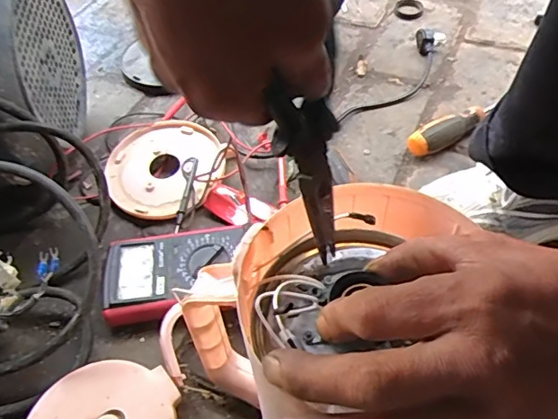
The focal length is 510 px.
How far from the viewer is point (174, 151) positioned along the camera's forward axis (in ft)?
2.086

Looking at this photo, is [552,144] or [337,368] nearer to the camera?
[337,368]

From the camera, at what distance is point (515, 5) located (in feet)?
2.781

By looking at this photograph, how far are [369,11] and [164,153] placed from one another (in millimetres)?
453

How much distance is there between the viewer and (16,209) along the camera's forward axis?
0.600 meters

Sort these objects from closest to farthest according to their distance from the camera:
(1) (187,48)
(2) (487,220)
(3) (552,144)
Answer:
(1) (187,48)
(3) (552,144)
(2) (487,220)

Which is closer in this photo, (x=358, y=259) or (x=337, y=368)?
(x=337, y=368)

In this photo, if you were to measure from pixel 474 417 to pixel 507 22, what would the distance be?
778mm

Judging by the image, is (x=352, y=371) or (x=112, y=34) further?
(x=112, y=34)

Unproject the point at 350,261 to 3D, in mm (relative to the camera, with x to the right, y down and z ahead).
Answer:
(43, 31, 310)

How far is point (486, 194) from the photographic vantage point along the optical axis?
1.599ft

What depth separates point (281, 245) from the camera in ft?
1.024

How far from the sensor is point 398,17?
33.09 inches

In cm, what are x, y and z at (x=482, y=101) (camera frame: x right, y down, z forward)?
(27.6, -14.6, 69.4)

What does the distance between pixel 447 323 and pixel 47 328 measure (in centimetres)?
43.2

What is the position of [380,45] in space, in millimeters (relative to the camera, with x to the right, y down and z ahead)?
(157, -254, 797)

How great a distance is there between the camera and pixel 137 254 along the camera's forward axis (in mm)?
518

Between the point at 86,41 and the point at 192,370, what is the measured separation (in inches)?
24.80

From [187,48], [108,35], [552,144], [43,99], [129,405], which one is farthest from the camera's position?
[108,35]

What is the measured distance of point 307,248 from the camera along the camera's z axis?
1.059 feet

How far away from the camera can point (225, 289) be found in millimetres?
326

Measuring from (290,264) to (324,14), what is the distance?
166mm

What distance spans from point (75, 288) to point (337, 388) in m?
0.417
